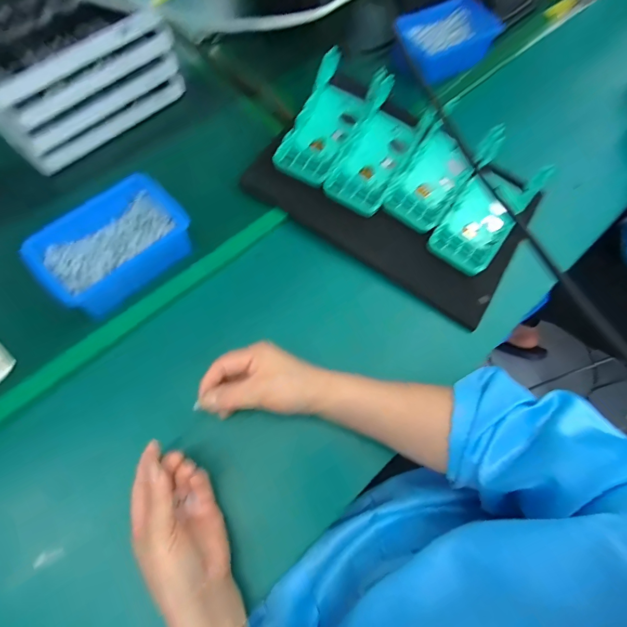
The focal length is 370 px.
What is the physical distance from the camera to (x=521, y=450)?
315mm

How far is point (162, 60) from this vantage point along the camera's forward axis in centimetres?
51.0

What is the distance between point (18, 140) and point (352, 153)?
1.316 ft

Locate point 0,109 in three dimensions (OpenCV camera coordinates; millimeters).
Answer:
(-342, -222, 408)

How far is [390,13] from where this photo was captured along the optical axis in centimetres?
56.1

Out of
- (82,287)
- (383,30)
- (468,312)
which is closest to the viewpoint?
(82,287)

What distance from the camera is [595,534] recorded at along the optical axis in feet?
0.640

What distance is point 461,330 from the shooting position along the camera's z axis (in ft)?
1.506

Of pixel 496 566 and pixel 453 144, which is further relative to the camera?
pixel 453 144

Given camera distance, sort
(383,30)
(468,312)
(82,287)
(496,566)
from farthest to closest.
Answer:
(383,30) > (468,312) > (82,287) > (496,566)

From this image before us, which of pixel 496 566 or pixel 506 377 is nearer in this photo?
pixel 496 566

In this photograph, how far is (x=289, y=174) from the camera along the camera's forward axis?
18.93 inches

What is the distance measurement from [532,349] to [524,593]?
1.002 metres

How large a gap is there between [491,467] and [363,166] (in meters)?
0.380

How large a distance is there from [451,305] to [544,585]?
0.300 metres

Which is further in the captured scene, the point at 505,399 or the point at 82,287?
the point at 82,287

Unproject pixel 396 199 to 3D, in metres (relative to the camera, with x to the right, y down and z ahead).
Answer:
(0.106, -0.145, 0.478)

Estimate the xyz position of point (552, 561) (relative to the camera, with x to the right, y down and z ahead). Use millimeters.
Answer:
(129, 134, 203)

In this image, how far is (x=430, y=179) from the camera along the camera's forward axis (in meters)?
0.494

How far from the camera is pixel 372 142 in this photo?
498 millimetres

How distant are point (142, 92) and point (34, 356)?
37.5 cm

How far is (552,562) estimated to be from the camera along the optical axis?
20.3 centimetres

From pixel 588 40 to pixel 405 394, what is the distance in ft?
3.197
